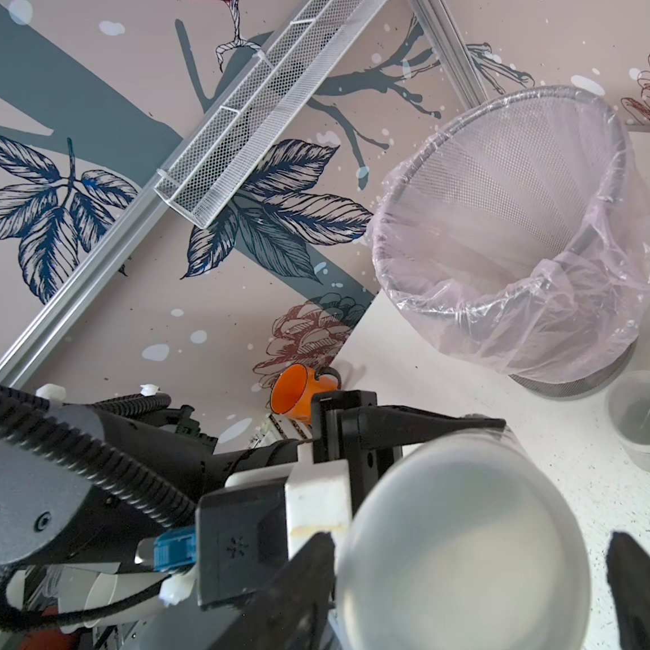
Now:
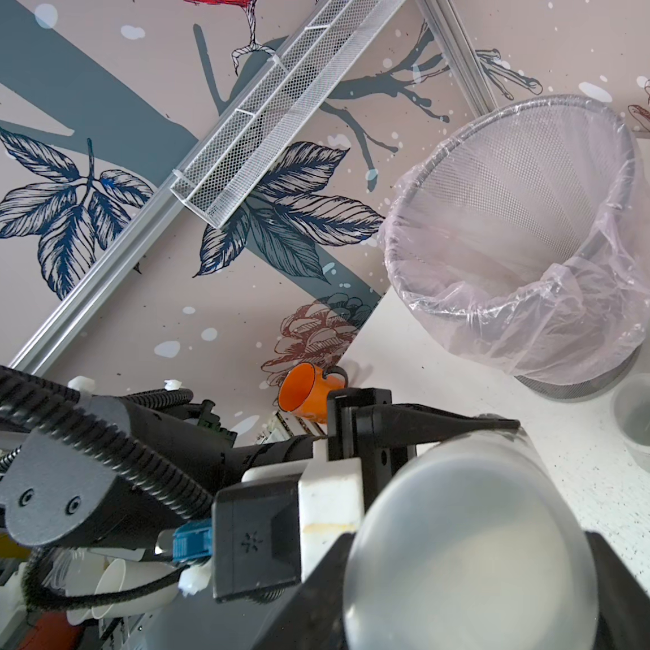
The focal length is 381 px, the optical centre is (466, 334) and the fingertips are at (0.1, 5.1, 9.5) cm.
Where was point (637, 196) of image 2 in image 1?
[629, 189]
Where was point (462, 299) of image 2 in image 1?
[450, 297]
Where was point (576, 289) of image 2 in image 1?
[567, 285]
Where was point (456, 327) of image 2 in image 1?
[445, 326]
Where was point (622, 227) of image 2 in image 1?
[613, 221]
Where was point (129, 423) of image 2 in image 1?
[103, 431]
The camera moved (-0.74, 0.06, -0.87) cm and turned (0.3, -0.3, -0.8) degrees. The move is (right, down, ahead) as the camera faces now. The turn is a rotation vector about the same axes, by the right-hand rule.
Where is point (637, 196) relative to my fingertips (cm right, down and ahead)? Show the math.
In image 1: (629, 189)
Lens distortion: small
Without the rotation = (629, 189) rotated by (-0.3, 0.3, 0.8) degrees = (633, 193)
Disparity in x = 633 - 637 = -4 px, too small to triangulate
Estimated depth ~ 28.0 cm
Right of the camera ~ 12.6 cm
Down from the camera ~ -9.4 cm
From the fingertips = (right, down, depth) - fingertips = (12.6, -9.4, 28.0) - (0.1, 5.1, 9.5) = (12.5, -14.5, 18.5) cm
Would closing now pinch that exact spot? no
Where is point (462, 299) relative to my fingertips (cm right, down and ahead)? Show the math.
In image 1: (450, 297)
Lens distortion: small
Without the rotation = (450, 297) rotated by (-0.3, 0.3, 0.8) degrees = (453, 299)
Disparity in x = 453 - 462 = -9 px, too small to triangulate
Estimated depth ~ 30.5 cm
Right of the camera ~ -0.3 cm
Down from the camera ~ -2.6 cm
From the fingertips = (right, down, depth) - fingertips = (-0.3, -2.6, 30.5) - (0.1, 5.1, 9.5) = (-0.4, -7.7, 21.0) cm
Would closing now pinch that exact spot? no
